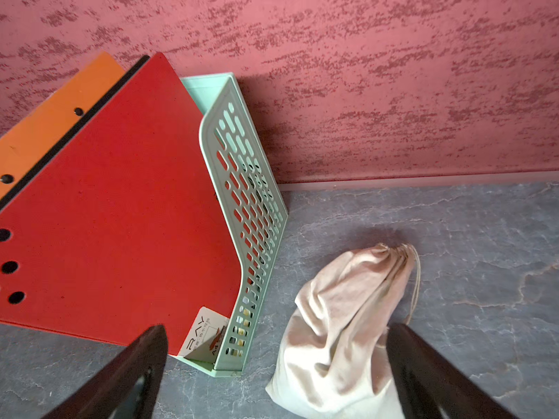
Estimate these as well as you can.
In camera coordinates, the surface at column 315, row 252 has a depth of 41 cm.
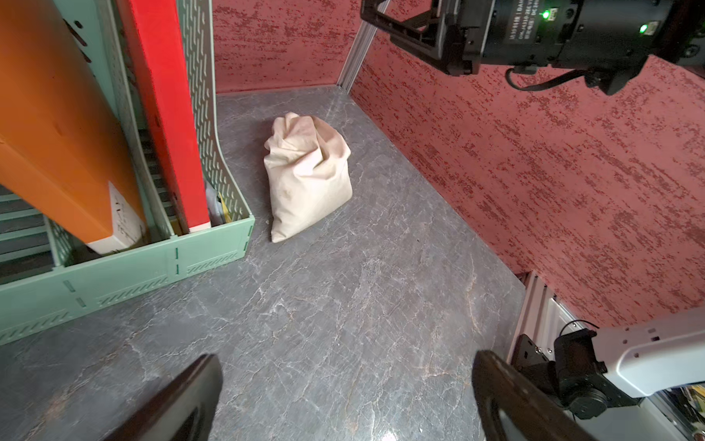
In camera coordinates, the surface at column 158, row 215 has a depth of 29 cm.
